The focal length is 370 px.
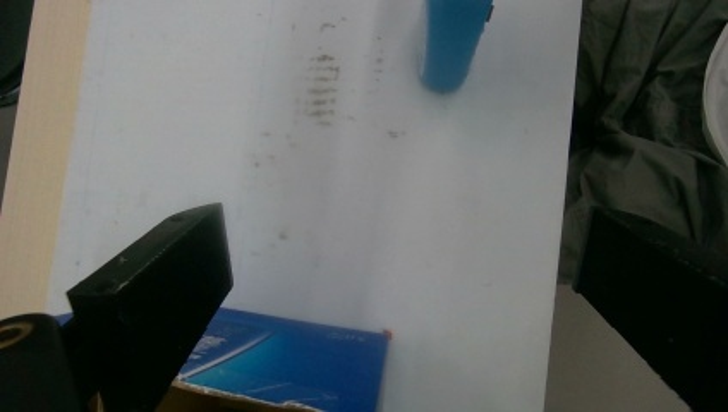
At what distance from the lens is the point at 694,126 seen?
415 mm

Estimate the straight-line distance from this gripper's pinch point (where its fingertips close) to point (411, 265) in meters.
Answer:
0.24

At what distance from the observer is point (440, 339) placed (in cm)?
34.1

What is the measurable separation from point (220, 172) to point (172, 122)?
75mm

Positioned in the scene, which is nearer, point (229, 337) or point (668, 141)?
point (229, 337)

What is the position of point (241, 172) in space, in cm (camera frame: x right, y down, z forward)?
(-12.3, -3.4, 37.1)

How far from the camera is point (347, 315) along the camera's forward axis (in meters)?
0.35

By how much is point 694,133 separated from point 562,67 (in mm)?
203

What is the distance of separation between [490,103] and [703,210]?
0.27 m

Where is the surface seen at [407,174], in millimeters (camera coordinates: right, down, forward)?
(41, -30, 354)

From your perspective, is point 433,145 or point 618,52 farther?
point 618,52

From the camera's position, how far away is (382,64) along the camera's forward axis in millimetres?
363

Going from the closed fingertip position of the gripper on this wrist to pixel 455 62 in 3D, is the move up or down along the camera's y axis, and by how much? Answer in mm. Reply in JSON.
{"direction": "up", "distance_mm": 121}

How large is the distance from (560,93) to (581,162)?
0.541ft

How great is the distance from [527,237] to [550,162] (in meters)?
0.07

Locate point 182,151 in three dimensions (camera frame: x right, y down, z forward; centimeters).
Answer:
(-18.5, -5.6, 37.9)

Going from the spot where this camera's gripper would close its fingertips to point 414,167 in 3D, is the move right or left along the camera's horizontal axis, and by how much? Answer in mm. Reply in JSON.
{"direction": "right", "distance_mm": 38}

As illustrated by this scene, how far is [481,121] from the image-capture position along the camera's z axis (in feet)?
1.15

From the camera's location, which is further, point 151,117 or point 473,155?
point 151,117

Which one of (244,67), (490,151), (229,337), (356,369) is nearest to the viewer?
(356,369)

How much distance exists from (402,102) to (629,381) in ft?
3.38

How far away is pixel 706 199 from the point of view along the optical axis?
39.2 centimetres

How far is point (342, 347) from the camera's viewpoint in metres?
0.30

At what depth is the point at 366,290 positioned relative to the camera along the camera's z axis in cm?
35.1

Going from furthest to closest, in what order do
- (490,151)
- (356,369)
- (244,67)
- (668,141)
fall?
(668,141)
(244,67)
(490,151)
(356,369)

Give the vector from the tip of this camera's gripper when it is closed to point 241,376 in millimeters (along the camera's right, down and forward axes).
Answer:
(-85, 96, 112)

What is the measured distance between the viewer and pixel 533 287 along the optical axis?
33.6cm
